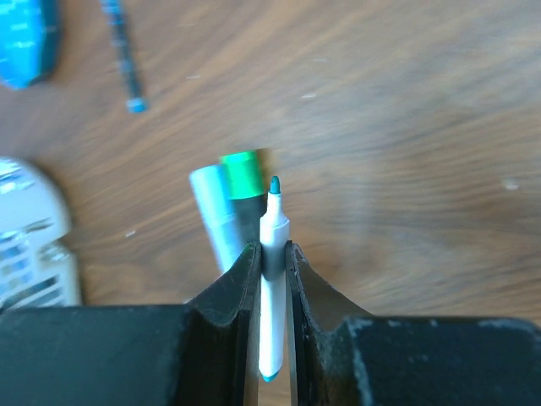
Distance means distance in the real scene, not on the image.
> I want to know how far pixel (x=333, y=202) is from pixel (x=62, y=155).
My estimate is 39.7 cm.
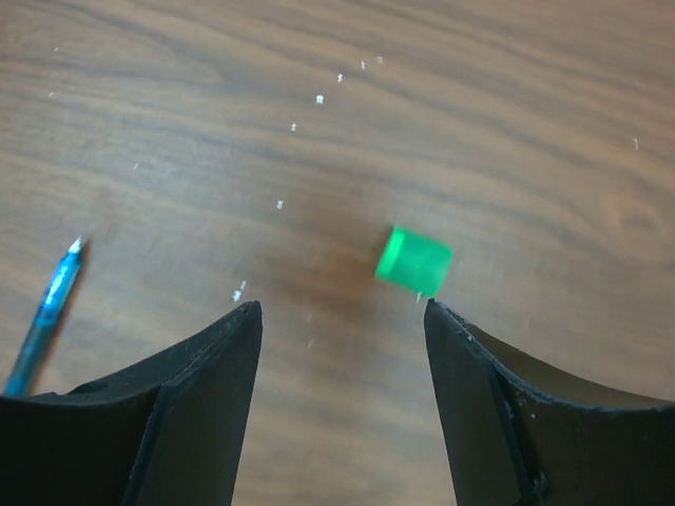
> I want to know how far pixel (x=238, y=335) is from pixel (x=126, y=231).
My estimate is 12.2 cm.
